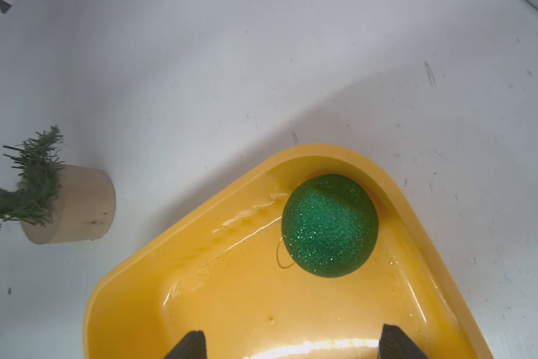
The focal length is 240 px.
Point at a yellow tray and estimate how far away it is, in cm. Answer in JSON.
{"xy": [250, 297], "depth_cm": 20.2}
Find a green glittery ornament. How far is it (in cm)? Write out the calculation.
Position in the image: (330, 226)
Edges: (288, 252), (371, 200)
Apparent size = sqrt((371 - 288)^2 + (252 - 200)^2) = 98 px
Real size ≈ 5.4 cm
Depth = focal length * real size / apparent size = 240 * 5.4 / 98 = 13.2 cm
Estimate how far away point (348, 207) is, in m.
0.133
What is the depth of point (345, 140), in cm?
18.2
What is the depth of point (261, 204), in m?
0.184
